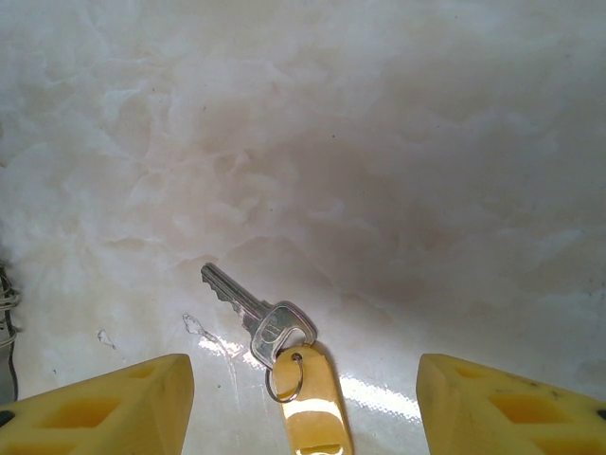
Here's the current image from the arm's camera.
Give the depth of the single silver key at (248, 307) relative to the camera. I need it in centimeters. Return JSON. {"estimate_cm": 14.3}
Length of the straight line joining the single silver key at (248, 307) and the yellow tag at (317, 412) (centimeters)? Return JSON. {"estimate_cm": 4.5}
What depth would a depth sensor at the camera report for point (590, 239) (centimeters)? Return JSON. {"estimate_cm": 10.3}
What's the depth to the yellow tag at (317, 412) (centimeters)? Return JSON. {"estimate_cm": 13.1}
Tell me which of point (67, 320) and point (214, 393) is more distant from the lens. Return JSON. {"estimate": "point (67, 320)"}
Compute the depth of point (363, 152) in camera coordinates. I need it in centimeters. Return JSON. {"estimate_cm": 12.5}
